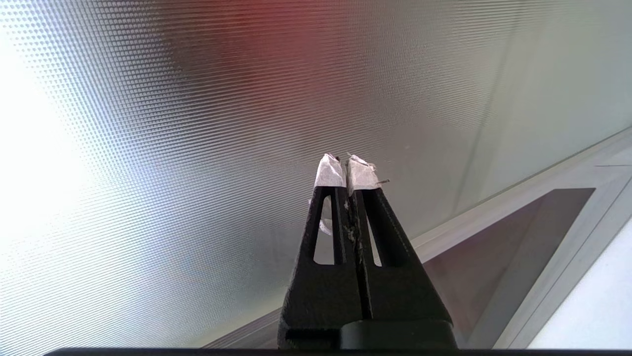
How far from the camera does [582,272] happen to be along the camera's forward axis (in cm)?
48.3

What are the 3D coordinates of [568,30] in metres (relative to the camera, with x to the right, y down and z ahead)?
(0.240, -0.139, 0.294)

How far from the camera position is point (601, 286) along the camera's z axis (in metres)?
0.471

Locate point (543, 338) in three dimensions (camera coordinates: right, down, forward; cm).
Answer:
(44.1, 30.5, 59.7)

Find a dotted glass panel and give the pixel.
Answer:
(197, 123)

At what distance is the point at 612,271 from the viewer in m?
0.454

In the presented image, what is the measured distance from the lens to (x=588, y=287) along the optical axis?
1.598ft

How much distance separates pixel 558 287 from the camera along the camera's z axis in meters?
0.526

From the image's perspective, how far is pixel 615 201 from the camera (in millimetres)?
404

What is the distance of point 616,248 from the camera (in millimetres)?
438

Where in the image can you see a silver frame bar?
[519,198]

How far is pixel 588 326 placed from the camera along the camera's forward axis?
1.651ft
